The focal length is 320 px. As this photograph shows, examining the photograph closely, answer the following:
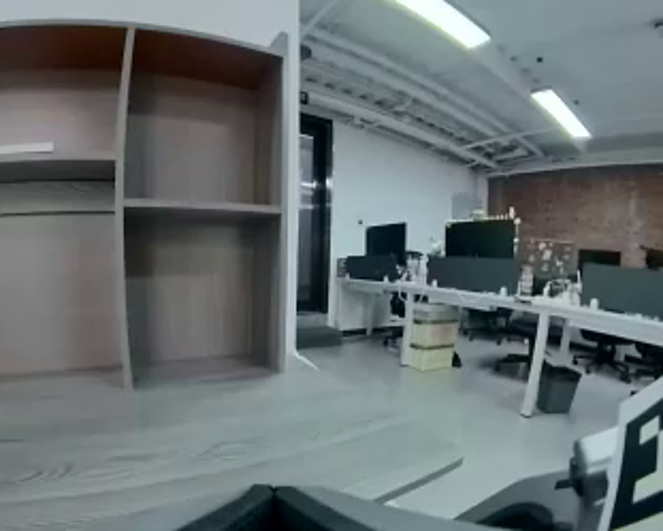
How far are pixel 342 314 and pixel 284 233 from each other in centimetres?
365.1

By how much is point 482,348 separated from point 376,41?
11.752 ft

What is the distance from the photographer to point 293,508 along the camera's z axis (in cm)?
7.9

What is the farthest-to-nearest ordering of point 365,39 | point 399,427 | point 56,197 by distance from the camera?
point 365,39 > point 56,197 > point 399,427

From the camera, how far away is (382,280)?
338.8 cm

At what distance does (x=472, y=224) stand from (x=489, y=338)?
2.756 metres

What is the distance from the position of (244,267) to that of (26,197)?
416 millimetres

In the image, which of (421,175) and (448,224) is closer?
(448,224)

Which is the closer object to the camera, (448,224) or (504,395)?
(504,395)

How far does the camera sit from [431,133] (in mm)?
4443

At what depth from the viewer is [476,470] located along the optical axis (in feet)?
4.510

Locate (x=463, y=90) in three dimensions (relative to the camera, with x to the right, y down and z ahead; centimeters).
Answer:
(150.8, -199.0, 350.1)

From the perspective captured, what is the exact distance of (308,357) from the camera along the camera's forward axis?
325.6 cm

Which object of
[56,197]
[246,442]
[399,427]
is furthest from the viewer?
[56,197]

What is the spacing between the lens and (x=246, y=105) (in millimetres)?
623

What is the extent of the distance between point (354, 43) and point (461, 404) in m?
3.051

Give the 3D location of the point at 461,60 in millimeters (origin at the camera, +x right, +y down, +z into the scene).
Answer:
(1292, -2008, 2953)

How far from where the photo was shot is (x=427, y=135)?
4401 mm

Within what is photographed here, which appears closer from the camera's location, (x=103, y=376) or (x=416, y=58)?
(x=103, y=376)

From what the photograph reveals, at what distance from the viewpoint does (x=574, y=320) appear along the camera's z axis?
1817 millimetres

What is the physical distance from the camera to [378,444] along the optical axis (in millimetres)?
310

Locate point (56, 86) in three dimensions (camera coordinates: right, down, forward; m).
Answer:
(-0.457, -0.345, 0.422)

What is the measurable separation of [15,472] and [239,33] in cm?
82.3
